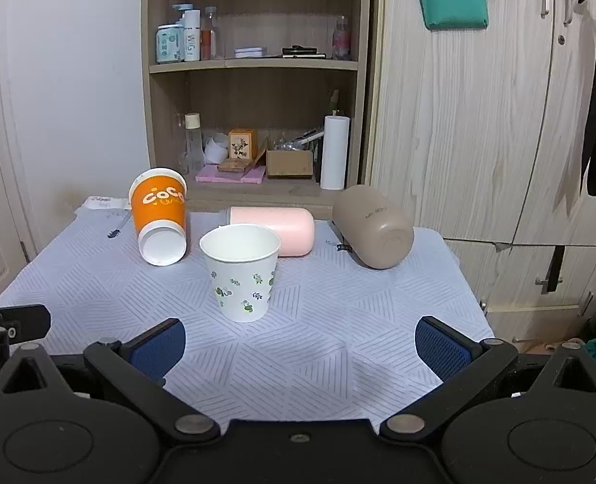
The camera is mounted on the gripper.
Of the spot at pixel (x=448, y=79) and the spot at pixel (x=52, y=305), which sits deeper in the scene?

spot at pixel (x=448, y=79)

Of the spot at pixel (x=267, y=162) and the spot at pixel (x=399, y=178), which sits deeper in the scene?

spot at pixel (x=267, y=162)

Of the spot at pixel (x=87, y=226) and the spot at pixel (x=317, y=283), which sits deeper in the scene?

spot at pixel (x=87, y=226)

